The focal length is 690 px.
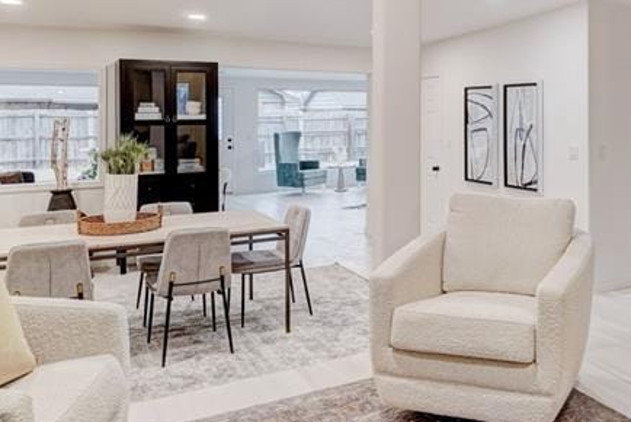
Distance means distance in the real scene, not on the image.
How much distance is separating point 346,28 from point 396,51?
3.69 metres

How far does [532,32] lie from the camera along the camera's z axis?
565 cm

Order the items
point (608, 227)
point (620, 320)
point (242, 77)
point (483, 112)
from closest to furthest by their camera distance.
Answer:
point (620, 320), point (608, 227), point (483, 112), point (242, 77)

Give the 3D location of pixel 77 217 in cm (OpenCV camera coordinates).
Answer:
(-146, 1, 502)

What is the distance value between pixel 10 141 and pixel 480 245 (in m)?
6.21

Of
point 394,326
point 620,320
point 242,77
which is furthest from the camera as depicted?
point 242,77

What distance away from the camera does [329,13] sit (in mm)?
6080

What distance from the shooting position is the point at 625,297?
183 inches

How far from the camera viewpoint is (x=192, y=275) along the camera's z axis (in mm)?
4084

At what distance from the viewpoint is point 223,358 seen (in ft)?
13.6

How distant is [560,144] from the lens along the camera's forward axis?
5.33 metres

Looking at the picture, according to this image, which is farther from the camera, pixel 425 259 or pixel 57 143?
pixel 57 143

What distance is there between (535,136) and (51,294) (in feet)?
12.3

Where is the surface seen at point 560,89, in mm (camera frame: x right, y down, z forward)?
(2000, -986, 5299)

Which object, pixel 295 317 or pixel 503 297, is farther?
pixel 295 317

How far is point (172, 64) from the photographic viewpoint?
7.12m

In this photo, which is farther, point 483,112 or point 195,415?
point 483,112

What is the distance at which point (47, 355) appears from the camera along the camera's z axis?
110 inches

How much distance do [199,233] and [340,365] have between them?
105cm

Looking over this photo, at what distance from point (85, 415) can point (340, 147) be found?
1176cm

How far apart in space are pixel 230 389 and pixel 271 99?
9738mm

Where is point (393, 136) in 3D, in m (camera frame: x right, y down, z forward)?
(0.39, -0.37, 3.39)

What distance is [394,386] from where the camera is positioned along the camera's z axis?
301 cm
